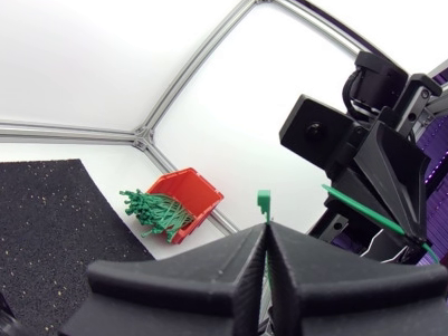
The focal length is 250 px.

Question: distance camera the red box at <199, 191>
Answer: 80 cm

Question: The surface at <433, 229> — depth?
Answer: 189 cm

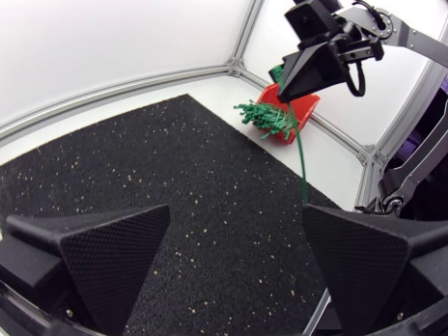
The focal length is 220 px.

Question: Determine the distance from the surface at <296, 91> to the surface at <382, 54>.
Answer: 10 cm

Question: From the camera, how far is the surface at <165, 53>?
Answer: 63 cm

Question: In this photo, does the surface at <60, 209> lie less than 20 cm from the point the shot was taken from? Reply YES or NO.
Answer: NO

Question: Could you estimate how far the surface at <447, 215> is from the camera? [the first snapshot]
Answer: 183 cm

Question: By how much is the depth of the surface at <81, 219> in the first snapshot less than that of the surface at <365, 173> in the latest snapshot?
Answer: 16 cm

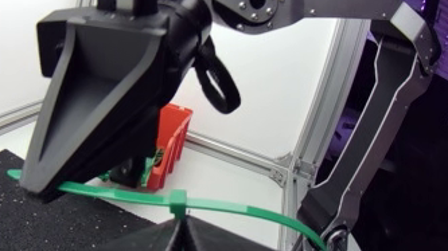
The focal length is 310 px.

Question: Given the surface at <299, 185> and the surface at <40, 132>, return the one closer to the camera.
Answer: the surface at <40, 132>

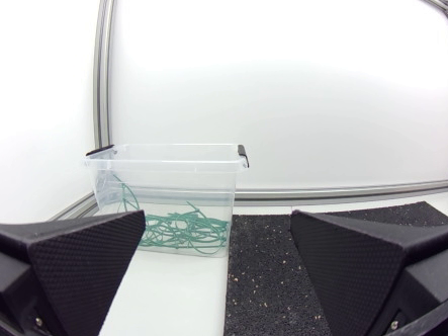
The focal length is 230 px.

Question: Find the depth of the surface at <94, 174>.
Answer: 34 cm

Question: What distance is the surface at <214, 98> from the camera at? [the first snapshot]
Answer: 88 cm

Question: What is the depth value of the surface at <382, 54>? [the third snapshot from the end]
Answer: 15 cm

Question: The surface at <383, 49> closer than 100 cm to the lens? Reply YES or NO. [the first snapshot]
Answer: YES

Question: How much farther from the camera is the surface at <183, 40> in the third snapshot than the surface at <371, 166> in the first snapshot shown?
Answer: 5 cm

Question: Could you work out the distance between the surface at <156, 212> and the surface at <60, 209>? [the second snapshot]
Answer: 31 cm

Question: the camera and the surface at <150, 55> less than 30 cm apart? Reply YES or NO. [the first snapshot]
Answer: NO

